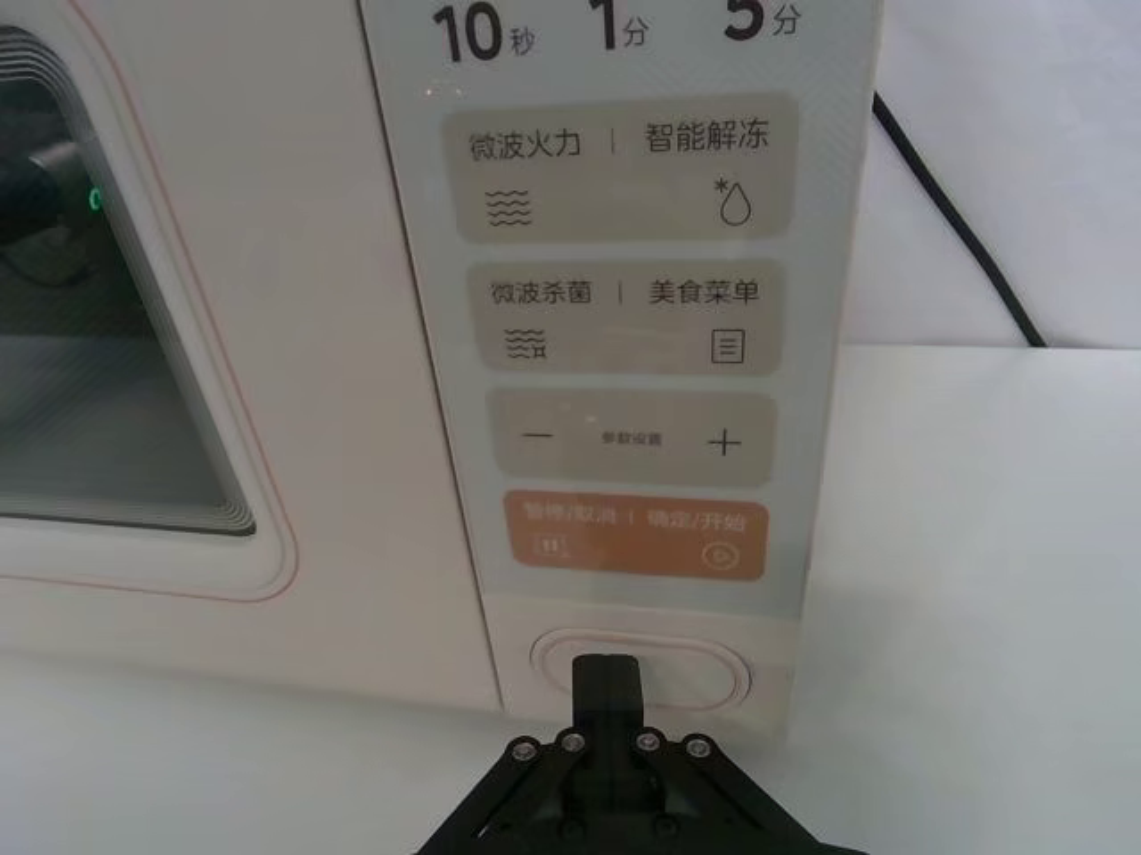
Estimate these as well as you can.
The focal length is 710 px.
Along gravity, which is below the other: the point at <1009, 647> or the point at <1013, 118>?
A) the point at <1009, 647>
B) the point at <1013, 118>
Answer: A) the point at <1009, 647>
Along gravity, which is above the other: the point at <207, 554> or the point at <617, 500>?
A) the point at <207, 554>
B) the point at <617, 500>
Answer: B) the point at <617, 500>
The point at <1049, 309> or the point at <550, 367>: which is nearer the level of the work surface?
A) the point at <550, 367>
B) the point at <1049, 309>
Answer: B) the point at <1049, 309>
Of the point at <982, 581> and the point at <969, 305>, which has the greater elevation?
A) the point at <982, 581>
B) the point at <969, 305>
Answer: B) the point at <969, 305>
